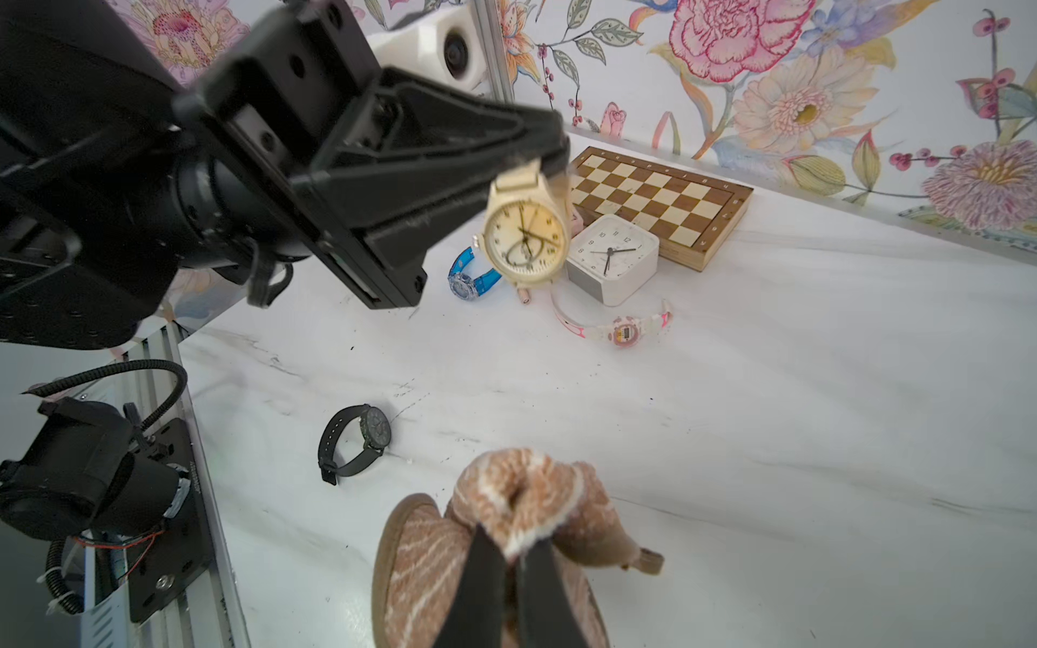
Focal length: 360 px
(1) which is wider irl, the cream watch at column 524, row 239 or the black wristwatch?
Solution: the black wristwatch
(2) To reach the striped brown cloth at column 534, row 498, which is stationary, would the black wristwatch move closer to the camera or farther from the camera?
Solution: closer
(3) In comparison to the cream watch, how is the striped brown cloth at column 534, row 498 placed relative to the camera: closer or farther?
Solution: closer
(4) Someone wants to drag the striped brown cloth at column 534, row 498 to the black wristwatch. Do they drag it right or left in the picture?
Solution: left
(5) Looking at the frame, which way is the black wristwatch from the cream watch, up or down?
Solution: down
